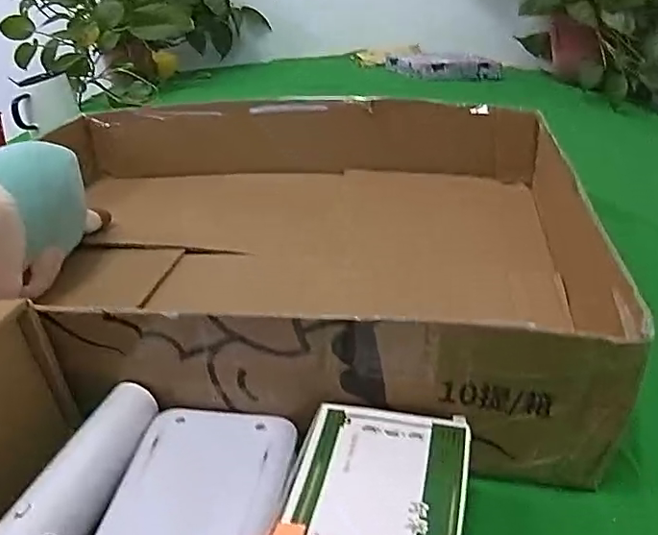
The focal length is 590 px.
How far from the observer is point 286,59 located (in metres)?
1.35

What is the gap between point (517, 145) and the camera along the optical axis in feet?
1.67

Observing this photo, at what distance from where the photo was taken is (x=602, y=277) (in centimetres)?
29.3

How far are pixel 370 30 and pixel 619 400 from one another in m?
1.23

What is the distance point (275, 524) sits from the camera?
0.17 meters

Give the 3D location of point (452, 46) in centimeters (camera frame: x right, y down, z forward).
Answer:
(30.4, -51.4, 128.4)

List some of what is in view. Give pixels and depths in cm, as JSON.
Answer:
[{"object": "shallow cardboard box", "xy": [607, 302], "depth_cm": 27.7}, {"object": "small patterned box", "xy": [443, 64], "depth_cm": 104.7}]

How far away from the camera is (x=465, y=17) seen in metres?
1.25

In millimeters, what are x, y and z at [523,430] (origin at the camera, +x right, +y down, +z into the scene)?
(81, 60, 224)

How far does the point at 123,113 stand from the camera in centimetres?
55.7

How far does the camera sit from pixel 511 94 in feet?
3.15

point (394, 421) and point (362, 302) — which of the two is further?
point (362, 302)

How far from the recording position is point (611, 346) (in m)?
0.20

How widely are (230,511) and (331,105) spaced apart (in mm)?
414

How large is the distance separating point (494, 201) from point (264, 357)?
31.8 centimetres

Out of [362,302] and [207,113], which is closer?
[362,302]

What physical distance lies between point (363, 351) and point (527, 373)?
0.06m
